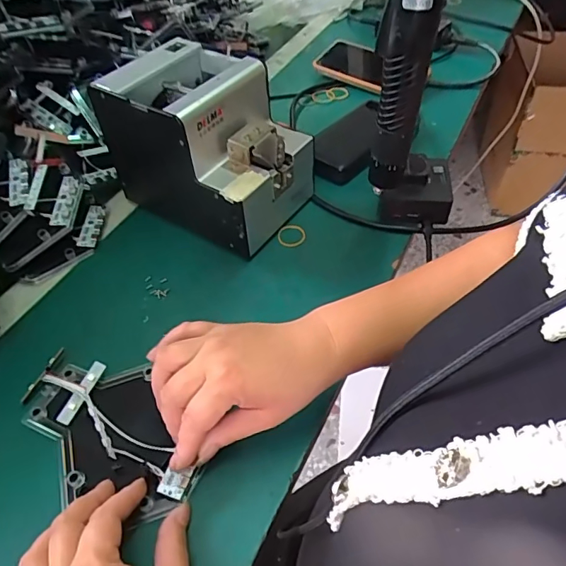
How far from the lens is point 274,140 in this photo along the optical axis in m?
0.479

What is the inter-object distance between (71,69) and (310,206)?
358 mm

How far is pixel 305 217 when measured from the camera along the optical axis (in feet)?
1.793

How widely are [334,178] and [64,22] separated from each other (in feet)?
1.171

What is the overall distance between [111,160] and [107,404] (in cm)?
31.5

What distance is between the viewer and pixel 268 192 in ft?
1.586

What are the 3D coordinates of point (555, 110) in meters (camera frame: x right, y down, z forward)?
(0.802, -0.509, 1.430)

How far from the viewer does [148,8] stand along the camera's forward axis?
686 millimetres

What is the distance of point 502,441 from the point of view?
0.181 meters

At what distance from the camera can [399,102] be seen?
1.372 feet

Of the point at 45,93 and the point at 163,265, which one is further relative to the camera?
the point at 45,93

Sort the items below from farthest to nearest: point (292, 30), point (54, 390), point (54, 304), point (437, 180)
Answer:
point (292, 30)
point (437, 180)
point (54, 304)
point (54, 390)

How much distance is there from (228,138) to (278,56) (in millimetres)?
428

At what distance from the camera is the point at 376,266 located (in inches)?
19.65

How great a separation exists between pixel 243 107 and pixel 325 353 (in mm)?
285

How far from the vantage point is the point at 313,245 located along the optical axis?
1.696 ft

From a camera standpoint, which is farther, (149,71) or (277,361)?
(149,71)

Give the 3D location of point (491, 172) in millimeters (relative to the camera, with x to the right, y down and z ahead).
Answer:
(663, -350, 1548)

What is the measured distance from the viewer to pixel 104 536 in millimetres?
286

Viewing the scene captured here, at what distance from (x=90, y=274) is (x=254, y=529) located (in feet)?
0.995

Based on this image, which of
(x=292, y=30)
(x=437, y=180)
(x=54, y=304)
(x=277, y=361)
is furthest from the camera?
(x=292, y=30)

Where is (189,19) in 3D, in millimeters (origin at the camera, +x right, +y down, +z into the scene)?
(-135, -384, 708)

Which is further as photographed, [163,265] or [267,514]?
[163,265]
